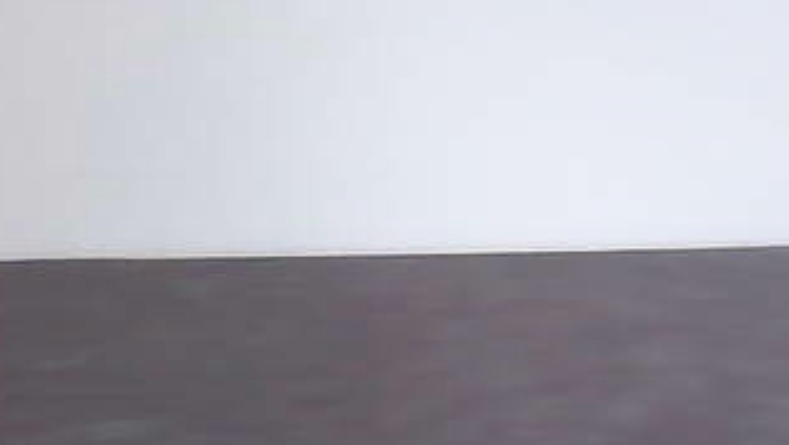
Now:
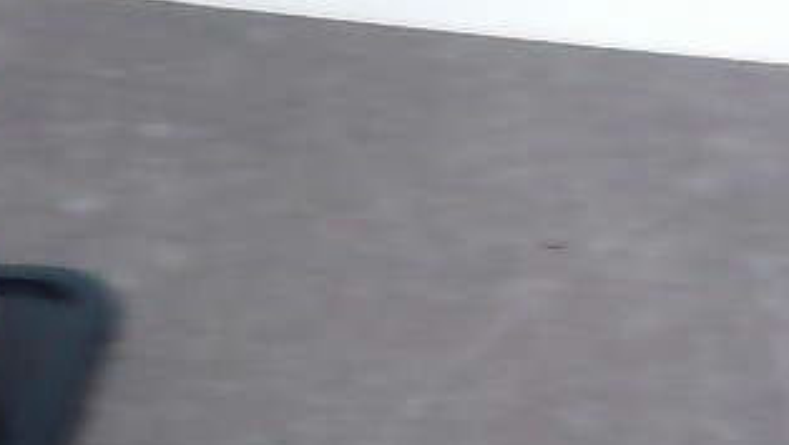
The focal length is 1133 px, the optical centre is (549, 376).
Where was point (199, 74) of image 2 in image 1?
[142, 350]
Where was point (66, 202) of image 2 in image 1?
out of view
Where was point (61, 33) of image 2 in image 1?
[0, 319]
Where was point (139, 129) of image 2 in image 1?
[97, 432]
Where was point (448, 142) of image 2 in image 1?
[389, 397]
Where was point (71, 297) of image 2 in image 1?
out of view
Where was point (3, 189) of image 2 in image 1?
out of view
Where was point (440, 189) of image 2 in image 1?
out of view
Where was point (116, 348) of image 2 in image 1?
out of view
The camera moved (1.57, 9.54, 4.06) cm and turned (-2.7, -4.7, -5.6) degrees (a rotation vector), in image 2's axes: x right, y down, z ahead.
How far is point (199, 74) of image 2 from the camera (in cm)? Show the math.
In image 1: (142, 350)
Lens distortion: small
With the camera's turn undone = (142, 350) rotated by (2.7, 4.7, 5.6) degrees = (250, 264)
Parallax in y = 264 − 74 = 190 px
Pixels from centre = 264 − 376 = -112 px
Depth = (focal length × move down − pixels from centre × move ahead) / parallax = (1133 × 9.54 − (-112) × 4.06) / 190 = (10808.82 − (-454.72)) / 190 = 11263.54 / 190 = 59.3 cm
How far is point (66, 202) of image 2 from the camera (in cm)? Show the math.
In image 1: out of view, so can't triangulate
Depth ≈ 45.6 cm
